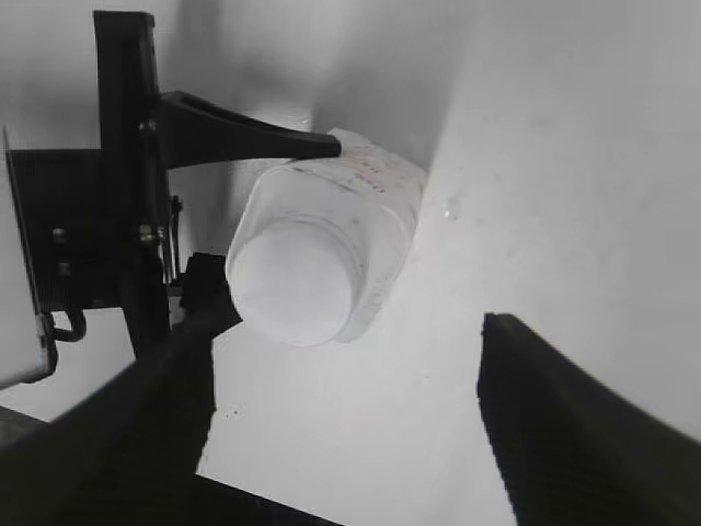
The point at column 274, row 408 or the cap at column 294, row 279: which one is farther away from the camera? Answer in JSON. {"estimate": "point at column 274, row 408"}
The point at column 78, row 456 or the point at column 79, row 205: which one is farther away from the camera? Answer in JSON. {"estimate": "point at column 79, row 205"}
The point at column 542, row 427 or the point at column 46, row 365: which one is farther away from the camera? Answer in JSON. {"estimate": "point at column 46, row 365"}
